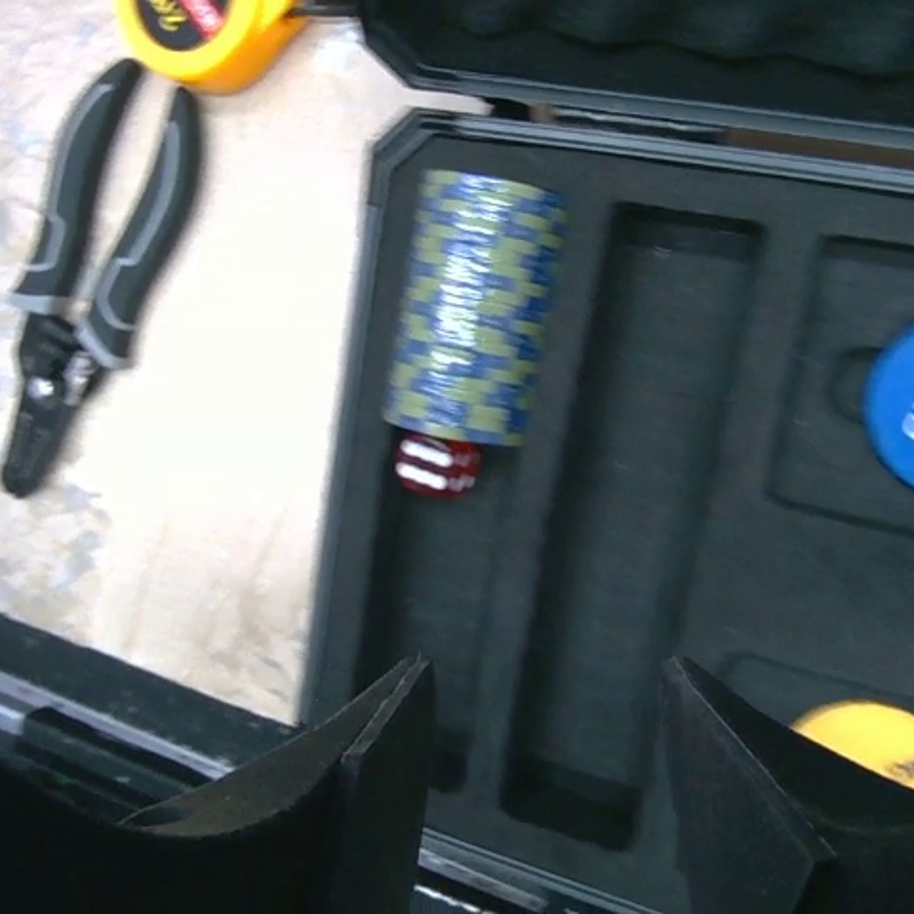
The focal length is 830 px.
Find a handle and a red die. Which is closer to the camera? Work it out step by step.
Handle: pixel (90, 128), depth ≈ 30.0 cm
Red die: pixel (437, 465), depth ≈ 23.9 cm
Depths: 23.9 < 30.0
Closer: red die
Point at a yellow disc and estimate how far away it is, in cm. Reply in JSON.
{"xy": [869, 732], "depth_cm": 22.6}
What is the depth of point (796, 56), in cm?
19.6
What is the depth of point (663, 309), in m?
0.231
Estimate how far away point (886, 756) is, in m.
0.226
